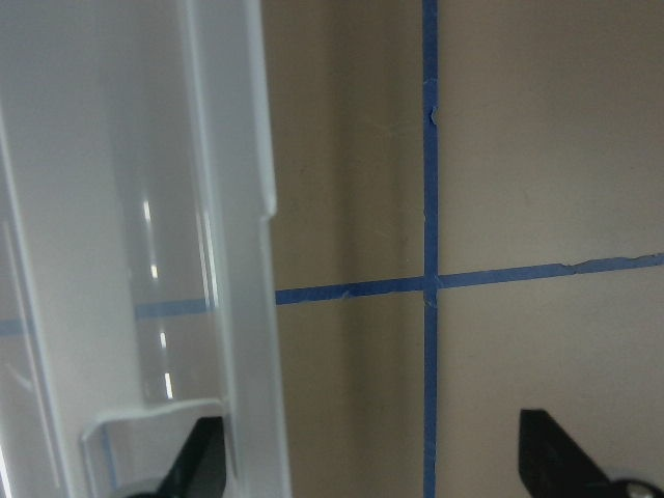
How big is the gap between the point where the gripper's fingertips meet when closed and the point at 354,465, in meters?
0.227

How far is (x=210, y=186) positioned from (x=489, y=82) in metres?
0.196

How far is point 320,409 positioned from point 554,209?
0.735ft

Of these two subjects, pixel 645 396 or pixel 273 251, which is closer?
pixel 273 251

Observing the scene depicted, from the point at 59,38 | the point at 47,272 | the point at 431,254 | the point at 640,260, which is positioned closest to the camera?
the point at 59,38

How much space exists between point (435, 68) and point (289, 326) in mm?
197

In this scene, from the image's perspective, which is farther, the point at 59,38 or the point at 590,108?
the point at 590,108

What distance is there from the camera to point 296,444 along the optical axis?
34.8 centimetres

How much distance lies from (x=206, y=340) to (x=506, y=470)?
0.264m

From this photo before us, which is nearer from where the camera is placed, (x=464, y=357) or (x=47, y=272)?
(x=47, y=272)

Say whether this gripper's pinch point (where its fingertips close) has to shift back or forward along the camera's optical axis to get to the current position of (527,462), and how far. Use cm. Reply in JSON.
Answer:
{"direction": "back", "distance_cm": 1.9}

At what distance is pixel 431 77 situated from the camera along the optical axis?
31.3cm

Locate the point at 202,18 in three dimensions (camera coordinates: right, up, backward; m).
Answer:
(-0.079, 0.133, -0.280)

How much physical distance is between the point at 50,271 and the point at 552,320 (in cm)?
35.1

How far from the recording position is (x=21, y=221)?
282 mm

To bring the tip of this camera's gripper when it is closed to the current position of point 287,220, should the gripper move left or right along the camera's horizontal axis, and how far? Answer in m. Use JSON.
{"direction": "left", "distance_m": 0.044}

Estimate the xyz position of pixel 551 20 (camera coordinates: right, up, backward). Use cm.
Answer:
(14.3, 15.2, -32.1)

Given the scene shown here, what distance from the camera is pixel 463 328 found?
0.355 meters

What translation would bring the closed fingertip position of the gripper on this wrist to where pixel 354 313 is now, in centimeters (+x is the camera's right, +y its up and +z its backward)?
(0.0, 1.2, -17.7)

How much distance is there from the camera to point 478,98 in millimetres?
322

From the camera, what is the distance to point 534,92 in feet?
1.079

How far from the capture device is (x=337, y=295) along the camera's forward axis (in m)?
0.331

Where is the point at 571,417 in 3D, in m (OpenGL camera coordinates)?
(0.191, -0.141, -0.392)

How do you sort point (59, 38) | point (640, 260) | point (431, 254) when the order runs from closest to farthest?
point (59, 38) → point (431, 254) → point (640, 260)

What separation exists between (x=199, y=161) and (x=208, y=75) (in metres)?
0.051

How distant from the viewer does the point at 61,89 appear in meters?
0.273

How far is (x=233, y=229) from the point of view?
1.012ft
